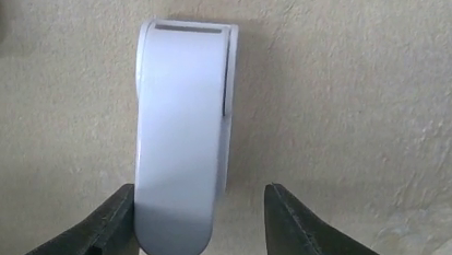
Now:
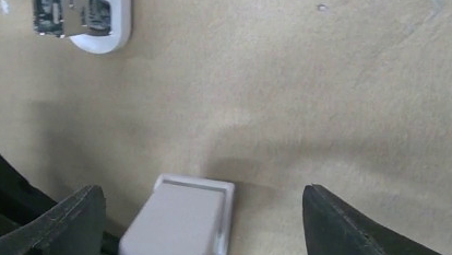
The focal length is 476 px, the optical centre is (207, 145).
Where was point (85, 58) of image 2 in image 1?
out of view
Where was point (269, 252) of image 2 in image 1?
hidden
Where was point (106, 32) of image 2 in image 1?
out of view
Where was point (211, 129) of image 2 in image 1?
[115, 126]
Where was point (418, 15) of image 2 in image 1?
out of view
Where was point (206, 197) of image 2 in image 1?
moved
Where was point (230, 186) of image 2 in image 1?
moved
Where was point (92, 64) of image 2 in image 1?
out of view
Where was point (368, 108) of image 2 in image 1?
[288, 67]
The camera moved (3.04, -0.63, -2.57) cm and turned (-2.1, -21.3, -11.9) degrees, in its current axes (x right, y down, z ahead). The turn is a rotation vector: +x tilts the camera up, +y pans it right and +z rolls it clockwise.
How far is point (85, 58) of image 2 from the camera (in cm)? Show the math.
Match in image 1: out of view, so can't triangulate
Estimated depth: about 20.9 cm
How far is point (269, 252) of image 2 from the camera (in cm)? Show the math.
Match in image 1: hidden, so can't triangulate
Estimated depth: about 19.3 cm
